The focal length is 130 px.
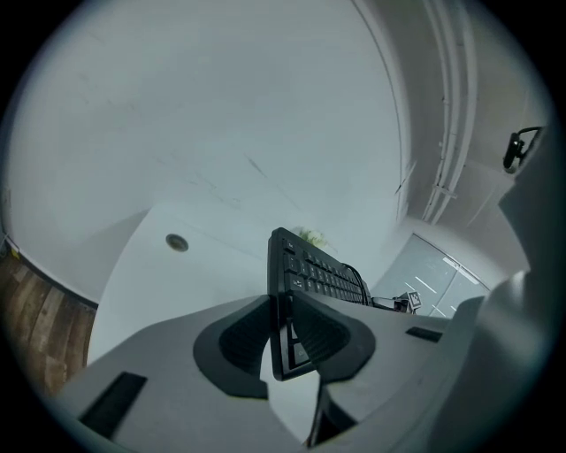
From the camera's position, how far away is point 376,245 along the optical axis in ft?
5.595

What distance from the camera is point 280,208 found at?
0.573 m

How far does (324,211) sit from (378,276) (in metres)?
2.106

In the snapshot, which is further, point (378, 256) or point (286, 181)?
point (378, 256)

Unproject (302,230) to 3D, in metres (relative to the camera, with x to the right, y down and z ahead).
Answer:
(0.105, 0.023, 0.712)

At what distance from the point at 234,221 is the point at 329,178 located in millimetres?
486

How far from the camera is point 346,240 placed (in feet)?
3.489

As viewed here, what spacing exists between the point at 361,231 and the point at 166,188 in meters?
1.364

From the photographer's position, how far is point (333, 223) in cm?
83.3

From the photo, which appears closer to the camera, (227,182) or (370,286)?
(227,182)

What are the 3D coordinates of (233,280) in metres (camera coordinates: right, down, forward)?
(-0.157, 0.174, 0.392)

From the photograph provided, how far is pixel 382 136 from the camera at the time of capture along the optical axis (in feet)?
2.151

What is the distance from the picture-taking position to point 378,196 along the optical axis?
1.006 meters

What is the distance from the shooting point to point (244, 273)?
0.468 metres

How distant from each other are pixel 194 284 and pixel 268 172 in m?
0.418

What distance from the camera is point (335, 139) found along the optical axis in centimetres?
51.8

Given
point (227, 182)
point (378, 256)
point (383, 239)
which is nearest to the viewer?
point (227, 182)

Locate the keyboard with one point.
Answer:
(305, 270)
